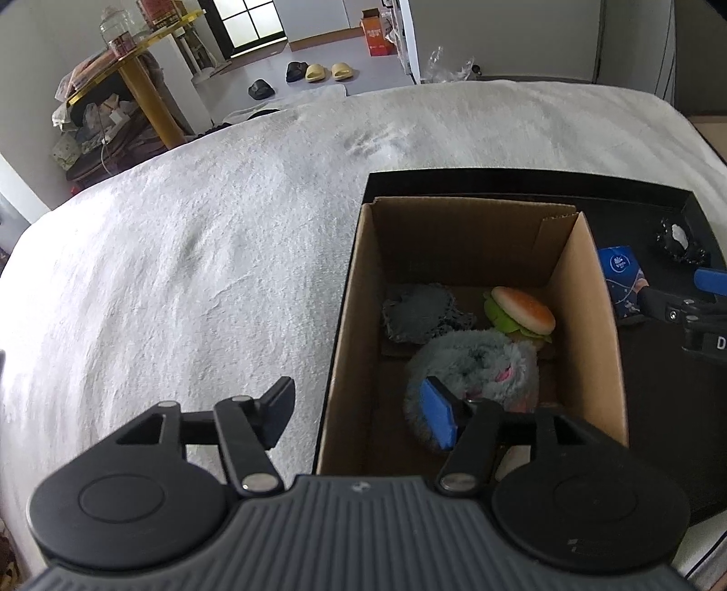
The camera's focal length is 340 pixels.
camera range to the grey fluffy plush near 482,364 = 18.6 cm
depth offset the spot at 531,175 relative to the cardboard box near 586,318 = 12.4 cm
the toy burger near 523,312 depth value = 20.2 cm
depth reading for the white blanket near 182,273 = 38.1 cm
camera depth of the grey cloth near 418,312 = 24.7 cm
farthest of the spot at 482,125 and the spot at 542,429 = the spot at 482,125
